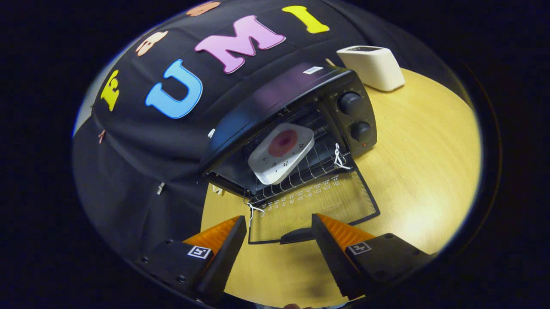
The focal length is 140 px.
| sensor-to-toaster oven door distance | 10 inches |
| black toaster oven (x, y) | column 275, row 111 |
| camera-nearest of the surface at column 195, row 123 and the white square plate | The white square plate |
